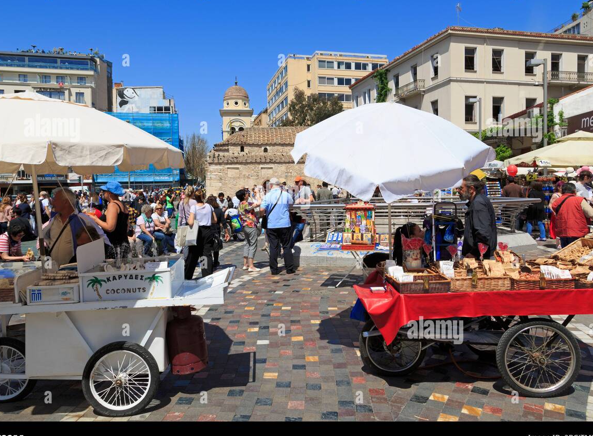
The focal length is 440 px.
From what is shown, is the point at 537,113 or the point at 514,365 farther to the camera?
the point at 537,113

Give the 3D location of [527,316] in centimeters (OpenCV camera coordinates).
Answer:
(228, 97, 444)

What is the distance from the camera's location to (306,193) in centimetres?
1480

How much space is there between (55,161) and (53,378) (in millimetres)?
1950

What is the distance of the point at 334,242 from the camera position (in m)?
9.70

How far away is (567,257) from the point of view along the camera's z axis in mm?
4795

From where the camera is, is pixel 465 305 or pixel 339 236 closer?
pixel 465 305

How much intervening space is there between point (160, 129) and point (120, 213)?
57.4 m

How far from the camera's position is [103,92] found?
3088 inches

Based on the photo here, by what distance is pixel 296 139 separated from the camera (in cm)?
526

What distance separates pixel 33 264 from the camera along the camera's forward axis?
4485 millimetres

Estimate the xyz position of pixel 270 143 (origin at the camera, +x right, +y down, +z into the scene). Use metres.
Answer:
(-2.57, -7.30, 43.38)

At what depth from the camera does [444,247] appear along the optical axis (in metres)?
6.44

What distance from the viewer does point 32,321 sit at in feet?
12.4

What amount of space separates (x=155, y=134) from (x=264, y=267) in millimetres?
54322

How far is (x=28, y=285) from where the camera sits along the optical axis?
3.81 meters

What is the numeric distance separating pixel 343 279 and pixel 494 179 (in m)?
14.0

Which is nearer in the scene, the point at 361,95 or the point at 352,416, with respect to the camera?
the point at 352,416

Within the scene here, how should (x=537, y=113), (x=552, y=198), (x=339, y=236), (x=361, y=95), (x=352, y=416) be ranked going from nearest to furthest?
(x=352, y=416)
(x=339, y=236)
(x=552, y=198)
(x=537, y=113)
(x=361, y=95)

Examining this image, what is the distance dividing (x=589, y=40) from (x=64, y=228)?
145 ft

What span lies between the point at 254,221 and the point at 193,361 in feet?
21.3

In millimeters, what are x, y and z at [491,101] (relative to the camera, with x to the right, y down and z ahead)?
(15738, -9435, 36230)

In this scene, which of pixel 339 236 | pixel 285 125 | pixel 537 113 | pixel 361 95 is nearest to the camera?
pixel 339 236
